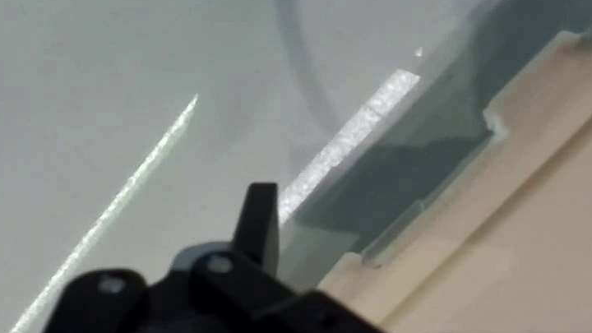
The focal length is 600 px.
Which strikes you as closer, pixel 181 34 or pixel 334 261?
pixel 181 34

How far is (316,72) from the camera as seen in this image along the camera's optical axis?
0.185 m

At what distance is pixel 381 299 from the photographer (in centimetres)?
22.4

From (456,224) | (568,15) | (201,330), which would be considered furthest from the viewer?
(456,224)

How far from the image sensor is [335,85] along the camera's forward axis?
7.37 inches

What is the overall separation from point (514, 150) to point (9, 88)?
0.160 m

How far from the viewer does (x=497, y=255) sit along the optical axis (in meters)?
0.216

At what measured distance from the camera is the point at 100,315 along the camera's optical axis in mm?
101

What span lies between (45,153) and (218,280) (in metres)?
0.111

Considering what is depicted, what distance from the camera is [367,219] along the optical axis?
0.209 meters

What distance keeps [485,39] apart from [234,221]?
10.2 centimetres

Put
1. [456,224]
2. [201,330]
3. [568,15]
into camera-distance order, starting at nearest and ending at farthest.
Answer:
1. [201,330]
2. [568,15]
3. [456,224]

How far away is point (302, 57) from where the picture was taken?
0.601 feet

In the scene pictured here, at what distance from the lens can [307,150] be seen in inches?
7.76

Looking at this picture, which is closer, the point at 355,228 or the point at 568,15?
the point at 568,15

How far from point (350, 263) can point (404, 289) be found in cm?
2.4

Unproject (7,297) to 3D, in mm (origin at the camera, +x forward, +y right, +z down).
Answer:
(221, -102, 46)

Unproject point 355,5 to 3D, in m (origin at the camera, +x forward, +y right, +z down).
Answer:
(0.176, 0.018, -0.048)

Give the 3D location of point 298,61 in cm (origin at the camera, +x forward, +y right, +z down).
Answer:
(18.4, 0.1, -3.2)

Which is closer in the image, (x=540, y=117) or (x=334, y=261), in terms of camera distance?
(x=540, y=117)

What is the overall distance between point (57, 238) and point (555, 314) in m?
0.184

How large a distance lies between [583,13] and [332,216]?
102 mm

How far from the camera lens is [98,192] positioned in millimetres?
203
